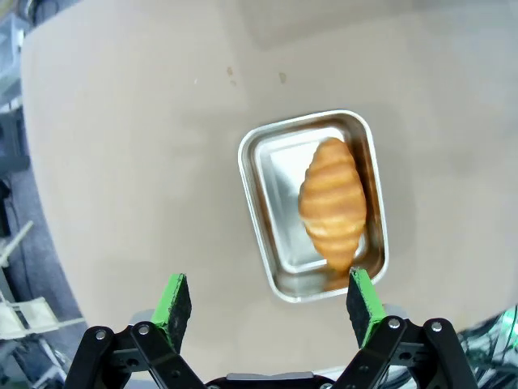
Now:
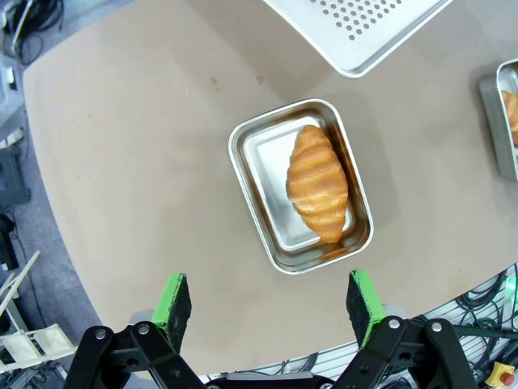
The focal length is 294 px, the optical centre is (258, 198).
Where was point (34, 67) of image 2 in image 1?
[35, 37]
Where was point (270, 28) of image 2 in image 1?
[301, 20]
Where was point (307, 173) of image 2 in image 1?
[324, 194]
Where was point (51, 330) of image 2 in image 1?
[37, 303]
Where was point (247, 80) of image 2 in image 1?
[268, 76]
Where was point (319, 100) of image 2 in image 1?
[348, 113]
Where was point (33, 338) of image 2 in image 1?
[18, 309]
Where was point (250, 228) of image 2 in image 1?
[252, 242]
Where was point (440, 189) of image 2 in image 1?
[461, 222]
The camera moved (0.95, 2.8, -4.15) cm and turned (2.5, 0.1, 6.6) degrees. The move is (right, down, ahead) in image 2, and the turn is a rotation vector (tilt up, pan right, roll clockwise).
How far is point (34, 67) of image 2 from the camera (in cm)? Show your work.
In image 1: (35, 37)
Lens distortion: too large to triangulate
Depth by eye ≈ 35.6 cm
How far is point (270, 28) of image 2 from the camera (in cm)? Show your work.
In image 1: (301, 20)
Lens distortion: too large to triangulate
Depth by eye ≈ 33.5 cm
